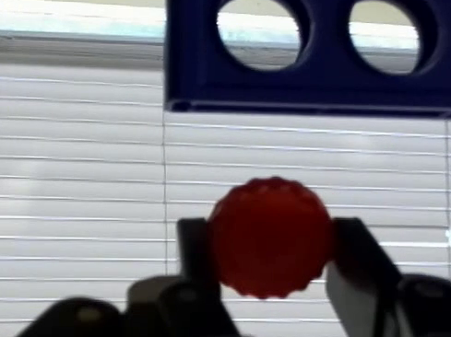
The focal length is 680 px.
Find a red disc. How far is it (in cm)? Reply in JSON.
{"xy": [268, 221], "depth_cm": 16.0}
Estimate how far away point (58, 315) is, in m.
0.117
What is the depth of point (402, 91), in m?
0.177
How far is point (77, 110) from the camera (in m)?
0.723
